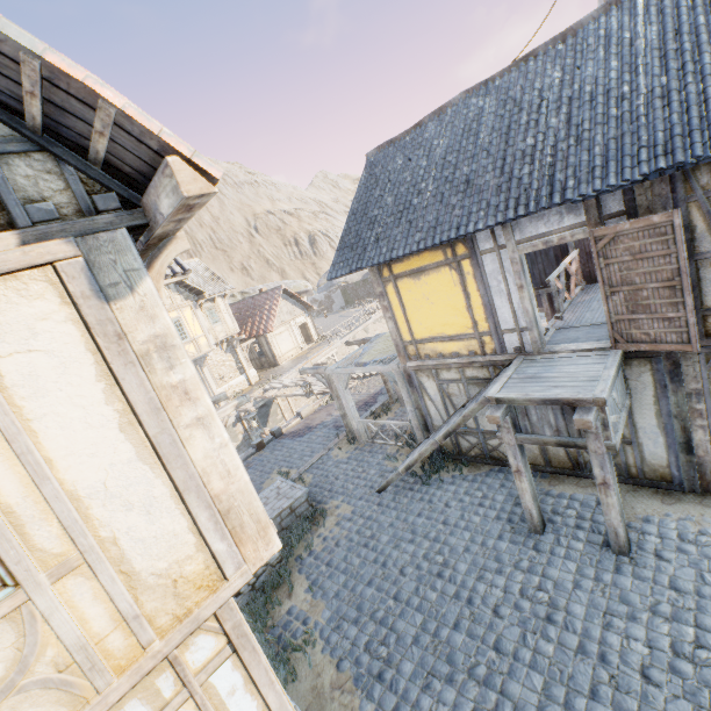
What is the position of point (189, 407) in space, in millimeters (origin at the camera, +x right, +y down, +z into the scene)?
(-1329, 412, 3001)

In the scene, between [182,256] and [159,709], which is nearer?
[159,709]

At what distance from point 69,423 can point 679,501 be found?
9384mm

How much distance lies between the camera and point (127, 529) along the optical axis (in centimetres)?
270

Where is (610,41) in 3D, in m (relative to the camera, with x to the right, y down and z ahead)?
(4.57, -5.64, 6.56)

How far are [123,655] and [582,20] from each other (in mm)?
11664

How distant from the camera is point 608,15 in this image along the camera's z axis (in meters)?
6.94

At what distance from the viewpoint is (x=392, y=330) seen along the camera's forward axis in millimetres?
10067

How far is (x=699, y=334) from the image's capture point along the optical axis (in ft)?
19.5

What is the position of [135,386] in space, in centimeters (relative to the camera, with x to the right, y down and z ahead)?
(-161, 22, 272)

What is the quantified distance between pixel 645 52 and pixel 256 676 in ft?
32.9

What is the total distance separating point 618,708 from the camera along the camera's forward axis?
15.4 feet

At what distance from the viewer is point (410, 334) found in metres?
9.67

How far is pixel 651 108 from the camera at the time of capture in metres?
5.48

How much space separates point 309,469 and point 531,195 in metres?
10.5

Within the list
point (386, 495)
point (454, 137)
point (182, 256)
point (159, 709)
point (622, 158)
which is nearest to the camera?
point (159, 709)

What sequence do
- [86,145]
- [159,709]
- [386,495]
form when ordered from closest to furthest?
[86,145]
[159,709]
[386,495]

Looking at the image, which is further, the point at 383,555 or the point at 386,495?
the point at 386,495

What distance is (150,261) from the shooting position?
3.12 meters

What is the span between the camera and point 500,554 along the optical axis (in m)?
7.26

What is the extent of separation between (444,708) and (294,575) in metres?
4.25

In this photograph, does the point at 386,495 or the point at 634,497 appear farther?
the point at 386,495

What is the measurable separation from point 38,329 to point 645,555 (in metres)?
8.65
